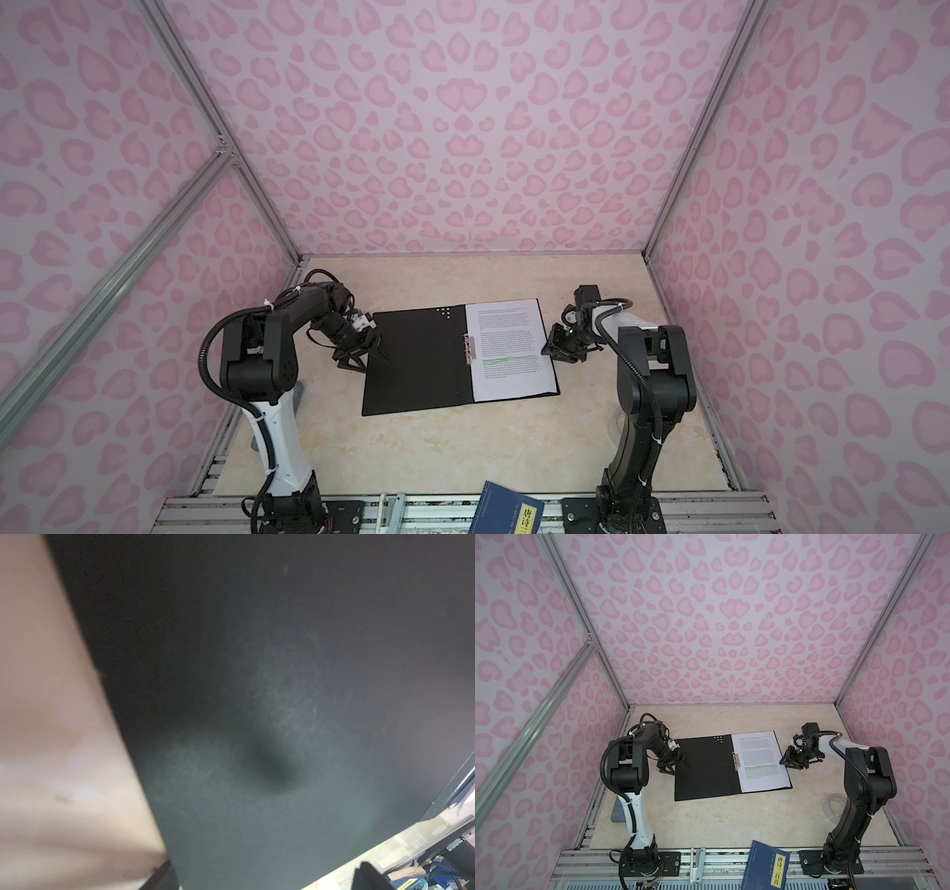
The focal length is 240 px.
how far is the black cover at [301, 657] off the gripper centerline, left or right?
Right: 1.0cm.
Estimate the distance from the camera to the black cover at [301, 657].
(1) 6.2cm
(2) 3.0cm
(1)
In the eye-in-hand camera, how far vertically is the black cover at [301, 657] from the gripper's approach line?
(1) down: 7.8cm
(2) up: 7.8cm
(2)
